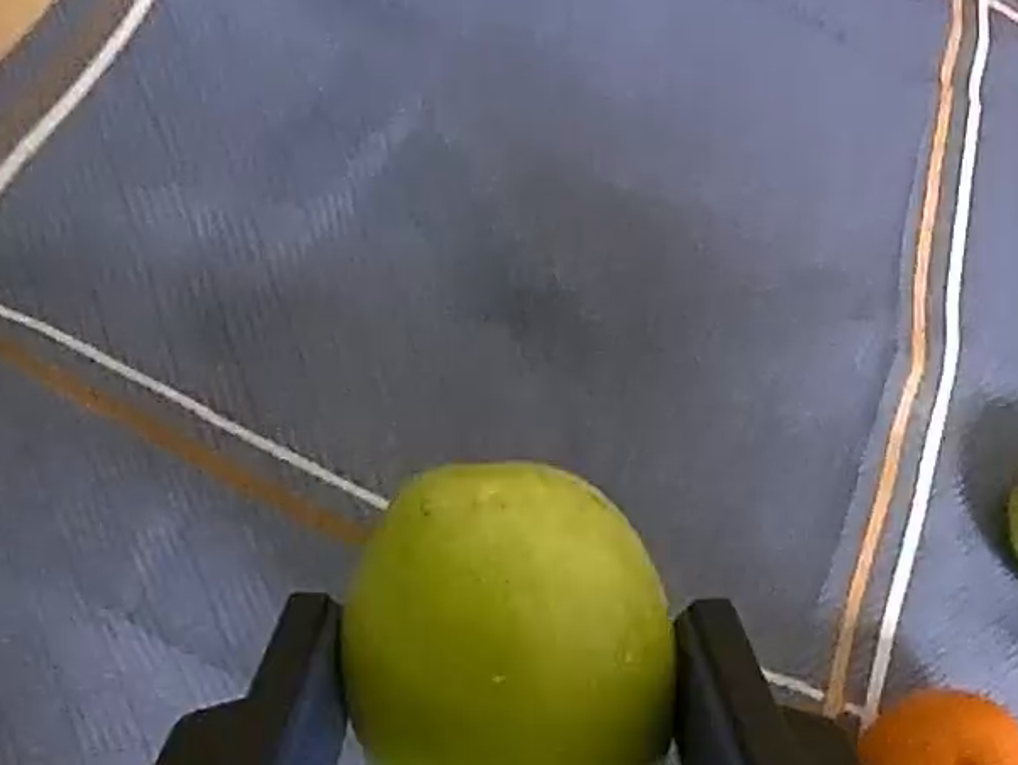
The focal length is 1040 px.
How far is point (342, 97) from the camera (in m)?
0.215
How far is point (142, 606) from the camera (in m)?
0.164
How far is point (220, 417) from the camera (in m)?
0.181
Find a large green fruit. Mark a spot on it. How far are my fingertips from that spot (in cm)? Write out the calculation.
Where the fingertips would meet: at (493, 616), depth ≈ 13.1 cm
Large green fruit: at (506, 672), depth ≈ 9.7 cm
Ahead = object depth - fingertip depth = 9.7 - 13.1 = -3.4 cm
Right of the fingertips ≈ 0.1 cm
Down from the fingertips ≈ -0.3 cm
Straight-line distance = √(ahead² + right² + down²) = √((-3.4)² + 0.1² + (-0.3)²) = 3.4 cm
